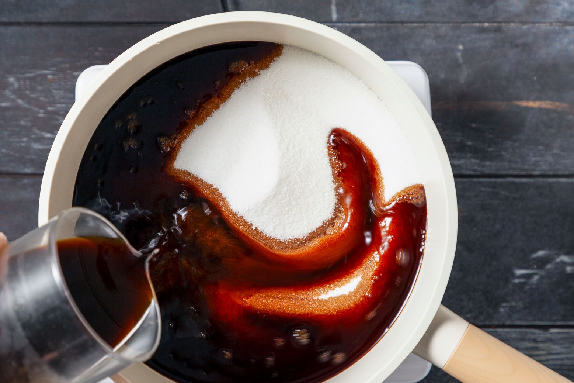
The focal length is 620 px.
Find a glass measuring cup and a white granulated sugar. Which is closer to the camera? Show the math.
Glass measuring cup: at (55, 320), depth ≈ 27.3 cm
White granulated sugar: at (293, 143), depth ≈ 36.3 cm
Comparison: 27.3 < 36.3
Closer: glass measuring cup
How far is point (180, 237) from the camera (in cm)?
37.6
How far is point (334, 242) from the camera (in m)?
0.381
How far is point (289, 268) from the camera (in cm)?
38.4
